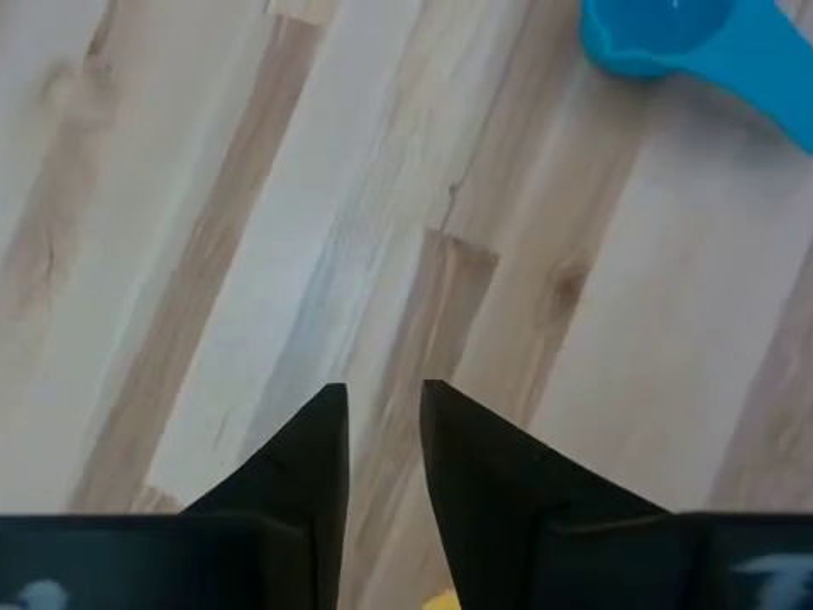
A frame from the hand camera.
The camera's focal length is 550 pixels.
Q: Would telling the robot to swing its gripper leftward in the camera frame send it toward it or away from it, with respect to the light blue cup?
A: away from it
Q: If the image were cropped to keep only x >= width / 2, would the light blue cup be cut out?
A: no
